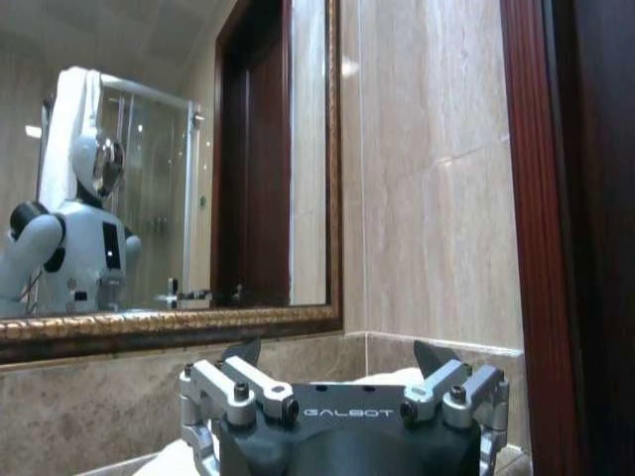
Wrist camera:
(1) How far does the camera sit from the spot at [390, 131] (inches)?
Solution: Somewhere near 32.9 in.
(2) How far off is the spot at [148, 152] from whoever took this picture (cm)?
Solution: About 226.0 cm.
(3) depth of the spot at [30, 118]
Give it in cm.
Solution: The depth is 221.4 cm.
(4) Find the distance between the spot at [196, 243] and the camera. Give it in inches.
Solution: It's roughly 77.7 in from the lens.
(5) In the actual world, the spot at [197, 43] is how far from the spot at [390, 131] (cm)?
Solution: They're about 187.1 cm apart.
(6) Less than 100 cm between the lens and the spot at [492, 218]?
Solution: yep
